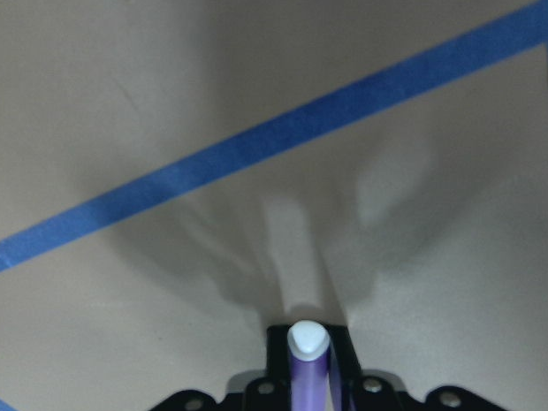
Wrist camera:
Depth of the point at (273, 87) from the viewer, in mm?
Answer: 102
Determine whether the point at (317, 190) or the point at (57, 37) is closer to the camera.
Answer: point at (57, 37)
I need the actual distance from the point at (276, 261) to the point at (57, 37), not the on-screen one. Give it in mm.
Answer: 86
If I'm looking through this camera, how far away is the point at (203, 19), in mm?
Answer: 93
How far from the camera would you say the point at (153, 353) is, in mm?
Answer: 163
